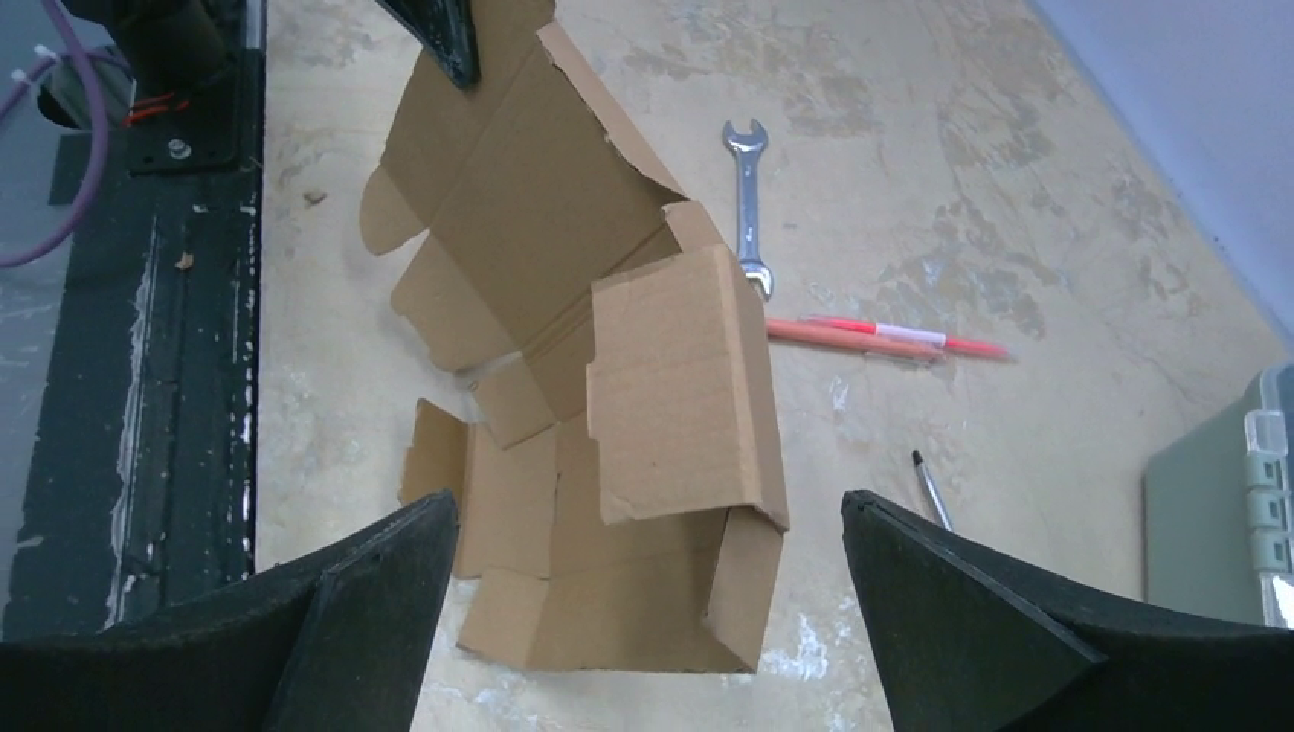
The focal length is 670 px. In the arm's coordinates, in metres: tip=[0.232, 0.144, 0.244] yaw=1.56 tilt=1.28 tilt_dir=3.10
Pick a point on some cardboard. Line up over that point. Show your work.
Cardboard: at (612, 479)
Spot straight below the gripper: (621, 598)
Offset right in the image: about -0.008 m
Offset up in the image: about 0.021 m
Image right, in the arm's axes = (cos(yaw), sin(yaw)) = (cos(1.56), sin(1.56)) = (0.011, 1.000)
Image up, in the arm's axes = (-sin(yaw), cos(yaw)) = (-1.000, 0.011)
Move = offset right * image right + offset up * image up = -0.008 * (0.011, 1.000) + 0.021 * (-1.000, 0.011) = (-0.021, -0.008) m
Target = tip + move = (0.232, 0.144) + (-0.021, -0.008) = (0.211, 0.136) m
Distance to move = sqrt((-0.021)^2 + (-0.008)^2) = 0.022 m
Lined up before moving (within 0.02 m)? 0.022 >= 0.02, so no
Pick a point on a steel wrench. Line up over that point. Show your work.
Steel wrench: at (748, 145)
Spot straight below the gripper: (621, 598)
Offset right in the image: about 0.094 m
Offset up in the image: about 0.351 m
Image right, in the arm's axes = (cos(yaw), sin(yaw)) = (cos(1.56), sin(1.56)) = (0.011, 1.000)
Image up, in the arm's axes = (-sin(yaw), cos(yaw)) = (-1.000, 0.011)
Move = offset right * image right + offset up * image up = 0.094 * (0.011, 1.000) + 0.351 * (-1.000, 0.011) = (-0.350, 0.098) m
Target = tip + move = (0.232, 0.144) + (-0.350, 0.098) = (-0.118, 0.242) m
Distance to move = sqrt((-0.350)^2 + 0.098^2) = 0.363 m
Lined up before moving (within 0.02 m)? 0.363 >= 0.02, so no
